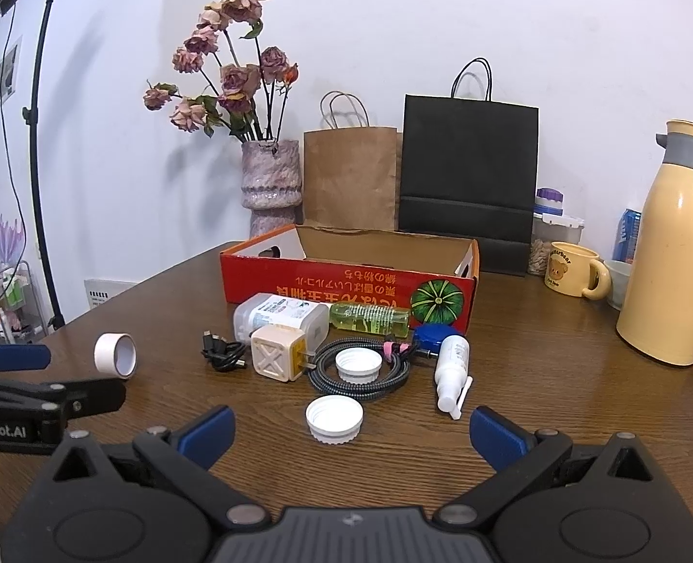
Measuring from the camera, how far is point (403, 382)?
312mm

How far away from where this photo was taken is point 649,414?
237 millimetres

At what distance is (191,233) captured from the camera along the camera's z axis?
0.955 metres

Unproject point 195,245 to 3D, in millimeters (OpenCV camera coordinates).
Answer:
(-431, -110, 965)

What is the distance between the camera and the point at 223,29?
57.7 cm

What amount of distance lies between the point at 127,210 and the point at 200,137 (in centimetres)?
37.5

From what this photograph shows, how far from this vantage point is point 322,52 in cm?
71.2

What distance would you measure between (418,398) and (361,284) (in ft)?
0.531

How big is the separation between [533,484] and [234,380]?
0.294m

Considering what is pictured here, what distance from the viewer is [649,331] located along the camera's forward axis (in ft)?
1.093

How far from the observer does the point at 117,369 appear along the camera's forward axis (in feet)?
0.947

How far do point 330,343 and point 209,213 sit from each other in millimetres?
720

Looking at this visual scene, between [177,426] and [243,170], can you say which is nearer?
[177,426]

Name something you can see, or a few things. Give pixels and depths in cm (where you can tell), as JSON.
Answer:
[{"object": "open red cardboard box", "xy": [347, 278], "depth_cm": 41.6}, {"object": "green bottle", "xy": [370, 317], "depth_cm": 38.9}, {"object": "cream charger cube", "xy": [277, 354], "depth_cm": 30.3}, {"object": "white spray bottle", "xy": [451, 370], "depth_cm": 28.4}, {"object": "braided cable", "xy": [367, 378]}, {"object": "white tape roll", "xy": [115, 354], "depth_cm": 28.9}]

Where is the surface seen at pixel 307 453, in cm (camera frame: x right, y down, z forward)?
(-2.8, 11.8, 22.9)

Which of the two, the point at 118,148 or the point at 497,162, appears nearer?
the point at 497,162

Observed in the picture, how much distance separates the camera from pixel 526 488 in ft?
0.190

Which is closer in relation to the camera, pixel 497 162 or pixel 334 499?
pixel 334 499
